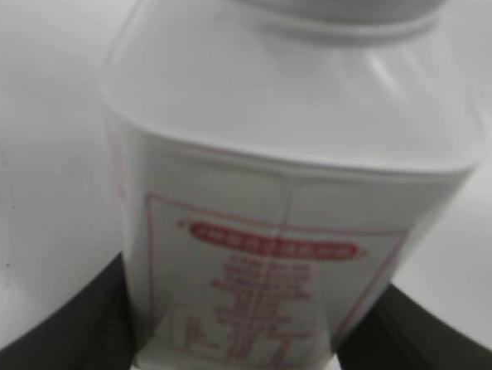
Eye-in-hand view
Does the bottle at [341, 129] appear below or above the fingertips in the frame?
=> Above
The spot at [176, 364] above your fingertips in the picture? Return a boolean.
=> False
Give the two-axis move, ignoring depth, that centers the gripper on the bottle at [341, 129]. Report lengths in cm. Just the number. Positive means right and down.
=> 4.8, -2.2
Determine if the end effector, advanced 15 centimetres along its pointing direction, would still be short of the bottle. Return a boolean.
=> False
